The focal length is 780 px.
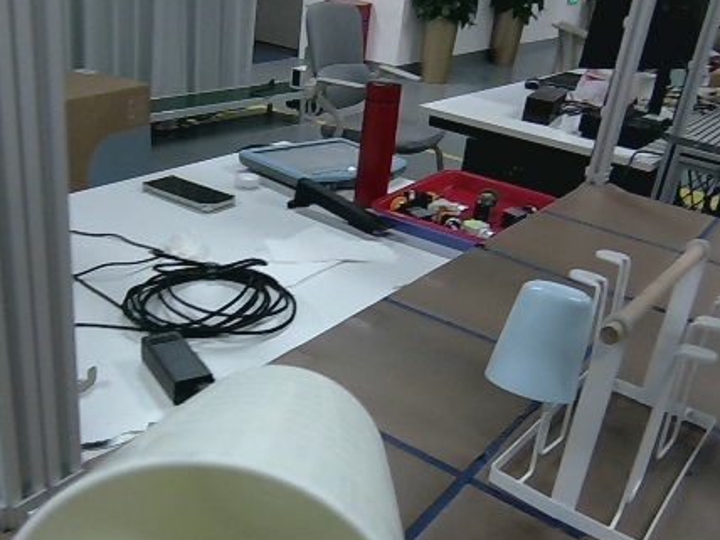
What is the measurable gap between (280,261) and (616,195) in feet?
2.118

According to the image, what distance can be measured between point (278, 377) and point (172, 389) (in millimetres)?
668

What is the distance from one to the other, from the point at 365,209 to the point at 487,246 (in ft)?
0.951

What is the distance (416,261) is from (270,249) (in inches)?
9.25

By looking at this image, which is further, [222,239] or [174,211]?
[174,211]

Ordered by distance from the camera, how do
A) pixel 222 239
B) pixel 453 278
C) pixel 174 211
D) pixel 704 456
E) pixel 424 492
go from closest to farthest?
pixel 424 492
pixel 704 456
pixel 453 278
pixel 222 239
pixel 174 211

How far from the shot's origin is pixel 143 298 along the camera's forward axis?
3.331 ft

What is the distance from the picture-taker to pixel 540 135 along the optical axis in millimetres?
2125

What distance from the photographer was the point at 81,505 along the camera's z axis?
16.1 cm

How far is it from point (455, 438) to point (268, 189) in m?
0.893

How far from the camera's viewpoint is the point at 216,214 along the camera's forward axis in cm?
135.0

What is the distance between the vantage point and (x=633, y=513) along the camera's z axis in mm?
631

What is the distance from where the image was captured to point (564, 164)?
6.923ft

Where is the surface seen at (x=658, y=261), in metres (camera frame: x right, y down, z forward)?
(0.443, -0.012, 1.166)

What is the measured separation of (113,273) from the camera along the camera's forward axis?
1.100m

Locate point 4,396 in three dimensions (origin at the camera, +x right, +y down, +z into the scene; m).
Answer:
(-0.224, 0.080, 0.486)

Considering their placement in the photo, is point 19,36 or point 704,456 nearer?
point 19,36

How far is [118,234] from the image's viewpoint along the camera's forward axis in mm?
1224

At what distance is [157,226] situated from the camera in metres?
1.275

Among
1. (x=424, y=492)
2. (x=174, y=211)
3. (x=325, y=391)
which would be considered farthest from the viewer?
(x=174, y=211)

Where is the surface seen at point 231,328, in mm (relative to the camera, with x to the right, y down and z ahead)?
(-162, 74, 977)

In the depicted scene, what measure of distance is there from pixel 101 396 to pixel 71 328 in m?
0.335

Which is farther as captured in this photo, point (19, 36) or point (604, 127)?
point (604, 127)
